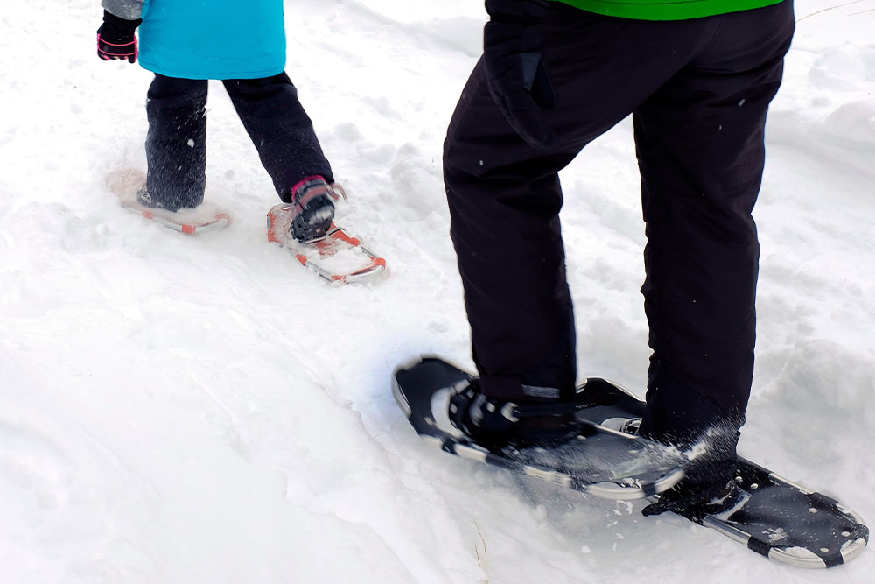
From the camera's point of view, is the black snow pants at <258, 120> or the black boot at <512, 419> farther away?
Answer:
The black snow pants
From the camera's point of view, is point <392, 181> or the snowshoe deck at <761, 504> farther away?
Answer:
Point <392, 181>
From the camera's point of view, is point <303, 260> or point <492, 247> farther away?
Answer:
Point <303, 260>
